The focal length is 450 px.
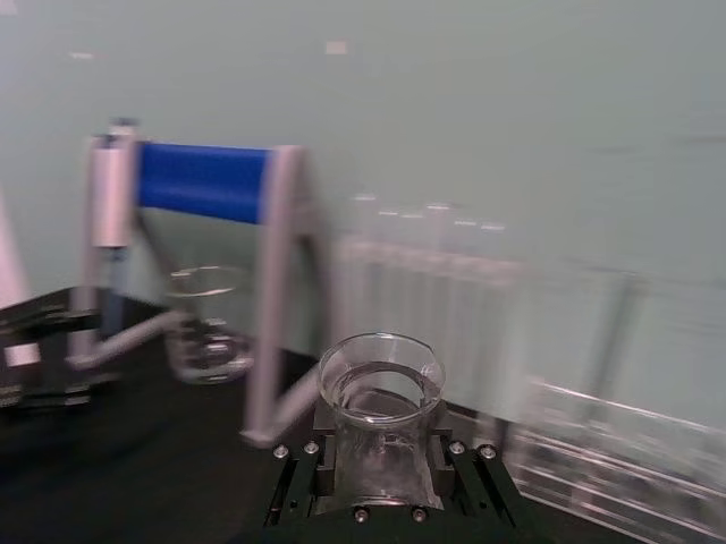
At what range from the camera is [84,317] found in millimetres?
386

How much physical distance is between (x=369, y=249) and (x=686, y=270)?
25.4cm

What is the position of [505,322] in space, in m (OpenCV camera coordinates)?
(0.139, 0.048, 0.426)

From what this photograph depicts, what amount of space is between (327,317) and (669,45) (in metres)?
0.38

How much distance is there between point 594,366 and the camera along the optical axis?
0.40 meters

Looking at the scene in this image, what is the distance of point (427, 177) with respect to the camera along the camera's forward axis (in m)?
0.42

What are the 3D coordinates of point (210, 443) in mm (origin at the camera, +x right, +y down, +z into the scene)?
(-143, 164, 425)

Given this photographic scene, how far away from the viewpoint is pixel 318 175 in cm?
48.5

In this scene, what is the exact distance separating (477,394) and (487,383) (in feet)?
0.07

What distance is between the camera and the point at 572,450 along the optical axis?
398 millimetres

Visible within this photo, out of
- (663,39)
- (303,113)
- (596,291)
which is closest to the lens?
(663,39)

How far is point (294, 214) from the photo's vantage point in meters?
0.40

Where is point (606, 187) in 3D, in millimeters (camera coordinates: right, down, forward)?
(194, -67, 349)

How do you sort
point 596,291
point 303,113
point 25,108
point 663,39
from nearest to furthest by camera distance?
point 663,39
point 596,291
point 303,113
point 25,108

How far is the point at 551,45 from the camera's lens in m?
0.34

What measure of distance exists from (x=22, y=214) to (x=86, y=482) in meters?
0.72

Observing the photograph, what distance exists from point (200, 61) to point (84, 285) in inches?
11.51

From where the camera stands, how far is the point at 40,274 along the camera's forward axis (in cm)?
91.6

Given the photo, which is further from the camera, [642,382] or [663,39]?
[642,382]

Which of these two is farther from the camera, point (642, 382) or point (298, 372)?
point (298, 372)

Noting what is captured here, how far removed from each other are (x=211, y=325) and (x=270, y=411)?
0.669 feet

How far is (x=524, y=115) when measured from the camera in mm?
362
